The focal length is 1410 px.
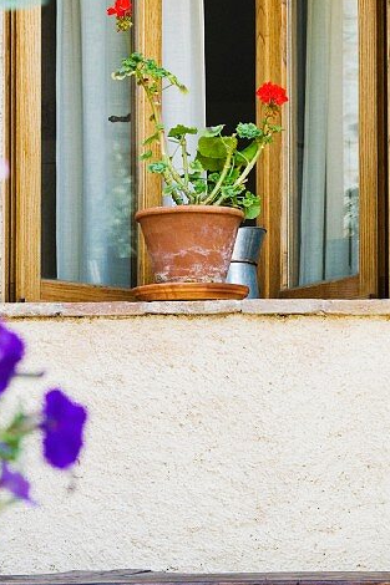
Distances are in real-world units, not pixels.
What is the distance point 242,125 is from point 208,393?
0.81 metres

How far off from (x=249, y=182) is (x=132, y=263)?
0.45 meters

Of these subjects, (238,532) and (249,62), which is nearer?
(238,532)

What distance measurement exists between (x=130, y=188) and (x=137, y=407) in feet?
2.78

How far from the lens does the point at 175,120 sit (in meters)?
4.41

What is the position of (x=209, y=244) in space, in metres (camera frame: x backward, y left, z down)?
(-4.01, -0.04, -0.14)

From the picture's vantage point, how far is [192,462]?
3790 millimetres

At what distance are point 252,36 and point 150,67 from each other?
183cm

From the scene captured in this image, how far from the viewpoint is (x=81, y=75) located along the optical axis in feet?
14.4

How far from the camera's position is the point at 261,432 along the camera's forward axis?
149 inches

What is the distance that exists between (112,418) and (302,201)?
3.23 feet

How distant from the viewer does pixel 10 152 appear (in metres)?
4.13

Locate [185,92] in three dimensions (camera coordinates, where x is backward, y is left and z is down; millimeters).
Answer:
(-4052, 30, -577)

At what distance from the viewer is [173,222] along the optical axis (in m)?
4.02

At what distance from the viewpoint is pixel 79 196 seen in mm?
4352

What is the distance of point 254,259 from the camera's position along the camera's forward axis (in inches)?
172

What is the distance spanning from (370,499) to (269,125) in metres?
1.18

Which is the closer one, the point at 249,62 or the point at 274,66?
the point at 274,66

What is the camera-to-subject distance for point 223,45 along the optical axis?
5686 millimetres

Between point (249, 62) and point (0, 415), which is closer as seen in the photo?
point (0, 415)

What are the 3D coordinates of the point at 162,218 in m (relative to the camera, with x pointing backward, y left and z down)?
(-4.04, 0.09, -0.21)
